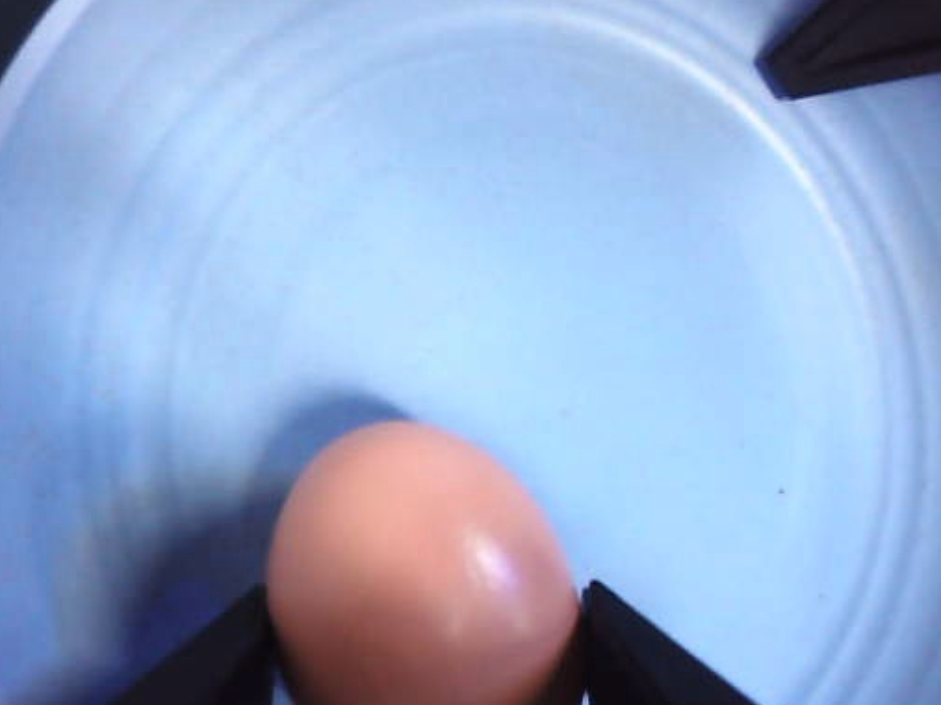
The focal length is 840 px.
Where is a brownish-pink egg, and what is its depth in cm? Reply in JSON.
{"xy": [424, 603], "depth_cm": 9.9}
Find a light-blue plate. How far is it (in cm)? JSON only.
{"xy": [275, 205], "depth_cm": 12.5}
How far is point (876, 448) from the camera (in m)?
0.173
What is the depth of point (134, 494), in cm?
11.9
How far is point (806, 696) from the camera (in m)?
0.161
